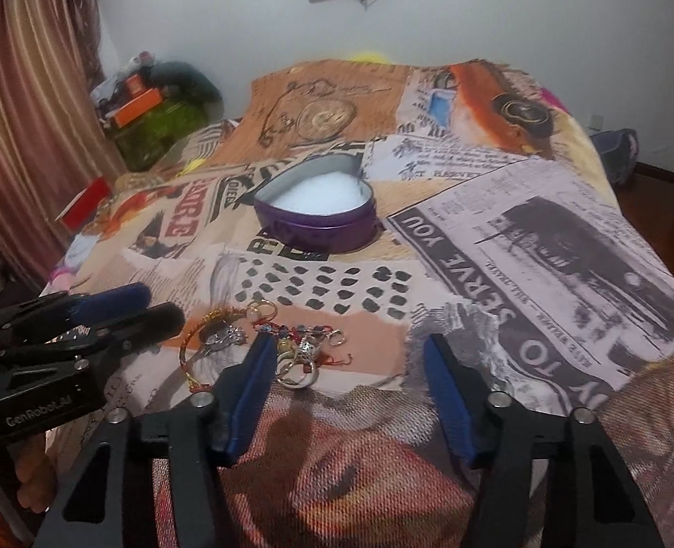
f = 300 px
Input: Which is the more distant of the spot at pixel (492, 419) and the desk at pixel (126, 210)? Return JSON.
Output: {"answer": null}
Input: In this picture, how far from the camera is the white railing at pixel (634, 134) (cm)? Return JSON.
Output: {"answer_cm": null}
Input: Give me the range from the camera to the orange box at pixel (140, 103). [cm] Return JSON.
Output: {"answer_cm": 113.9}
